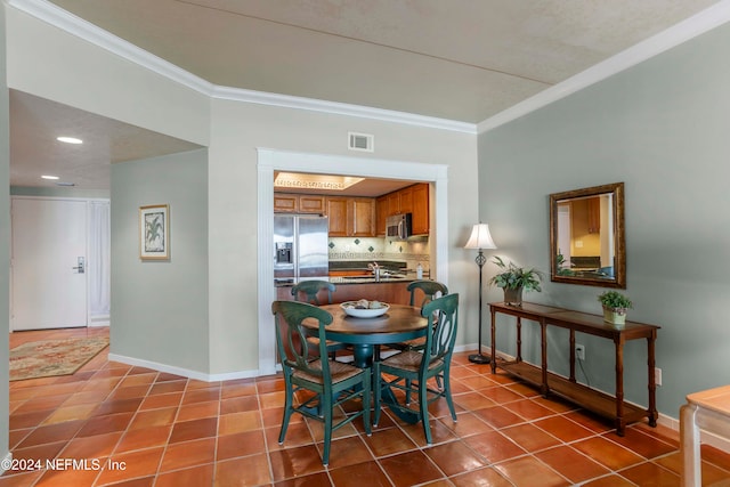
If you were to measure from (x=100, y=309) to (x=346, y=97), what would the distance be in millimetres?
5354

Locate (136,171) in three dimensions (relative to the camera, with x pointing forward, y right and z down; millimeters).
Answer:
(3609, -2392, -752)

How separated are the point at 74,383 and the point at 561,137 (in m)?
4.98

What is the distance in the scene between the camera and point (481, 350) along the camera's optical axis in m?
4.06

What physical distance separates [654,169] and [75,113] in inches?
159

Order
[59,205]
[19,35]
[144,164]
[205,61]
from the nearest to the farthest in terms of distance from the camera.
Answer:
[19,35]
[205,61]
[144,164]
[59,205]

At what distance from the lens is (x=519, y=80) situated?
3.01 metres

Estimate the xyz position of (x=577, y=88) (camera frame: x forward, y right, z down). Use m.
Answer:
(2.94, 1.81, -1.32)

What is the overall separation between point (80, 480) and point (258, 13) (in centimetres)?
284

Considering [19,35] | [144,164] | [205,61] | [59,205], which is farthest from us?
[59,205]

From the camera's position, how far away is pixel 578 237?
2.91 m

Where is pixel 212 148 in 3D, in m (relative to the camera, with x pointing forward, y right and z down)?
(3.20, -1.41, -0.88)

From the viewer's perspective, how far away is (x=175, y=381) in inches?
127

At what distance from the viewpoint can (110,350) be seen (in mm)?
3867

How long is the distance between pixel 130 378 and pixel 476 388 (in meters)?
3.24

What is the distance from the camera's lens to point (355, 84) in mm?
3070

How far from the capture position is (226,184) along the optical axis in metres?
3.23

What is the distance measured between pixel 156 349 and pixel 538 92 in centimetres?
454

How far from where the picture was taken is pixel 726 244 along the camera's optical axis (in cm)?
207

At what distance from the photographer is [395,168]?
149 inches

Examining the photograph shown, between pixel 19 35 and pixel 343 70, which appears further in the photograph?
pixel 343 70

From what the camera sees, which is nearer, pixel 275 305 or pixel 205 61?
pixel 275 305

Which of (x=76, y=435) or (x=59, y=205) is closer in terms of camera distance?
(x=76, y=435)
